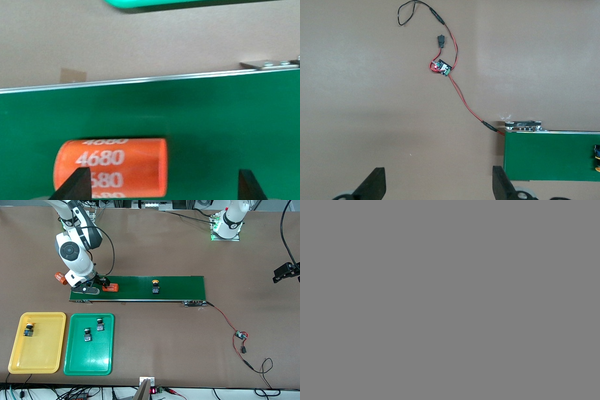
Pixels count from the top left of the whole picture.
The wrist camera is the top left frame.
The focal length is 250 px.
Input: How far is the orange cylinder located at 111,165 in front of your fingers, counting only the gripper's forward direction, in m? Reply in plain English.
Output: Along the tool axis, the orange cylinder located at 111,165 sits beyond the tool tip by 0.026 m.
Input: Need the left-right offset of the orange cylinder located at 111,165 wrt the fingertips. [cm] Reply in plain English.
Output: The left-right offset of the orange cylinder located at 111,165 with respect to the end effector is 4.4 cm to the left.
